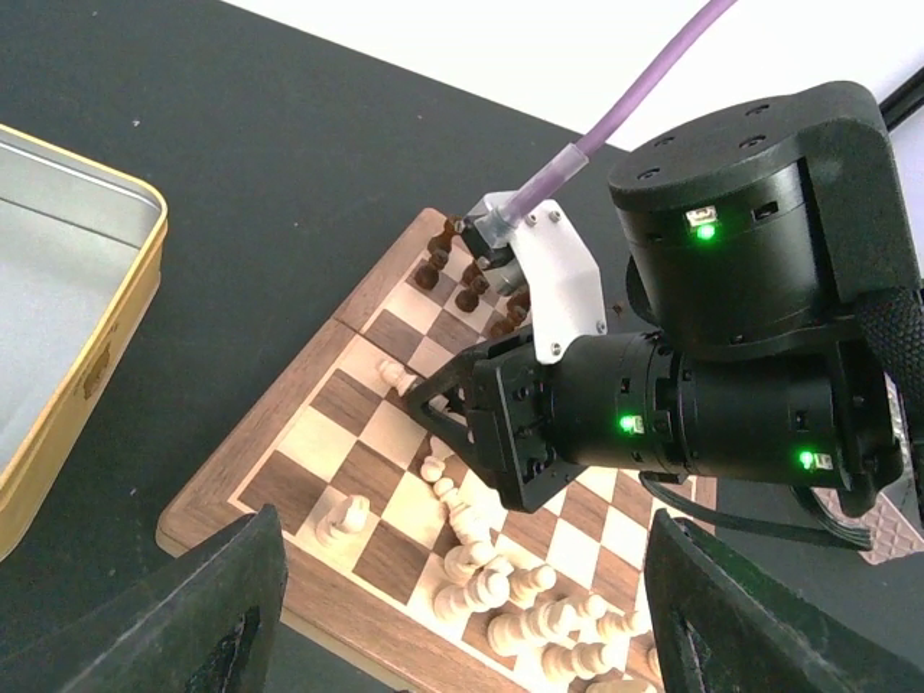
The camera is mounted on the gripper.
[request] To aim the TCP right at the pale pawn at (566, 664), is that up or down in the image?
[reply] Down.
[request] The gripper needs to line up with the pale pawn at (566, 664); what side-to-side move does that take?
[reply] 1.8 inches right.
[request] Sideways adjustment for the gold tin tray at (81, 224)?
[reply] 8.4 inches left.
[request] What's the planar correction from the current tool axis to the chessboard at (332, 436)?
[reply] 2.8 inches left, 3.7 inches down.
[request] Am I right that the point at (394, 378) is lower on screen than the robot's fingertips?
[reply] No.
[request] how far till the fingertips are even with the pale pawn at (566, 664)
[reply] Approximately 4.1 inches.
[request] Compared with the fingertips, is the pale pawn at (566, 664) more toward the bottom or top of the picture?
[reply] Bottom.
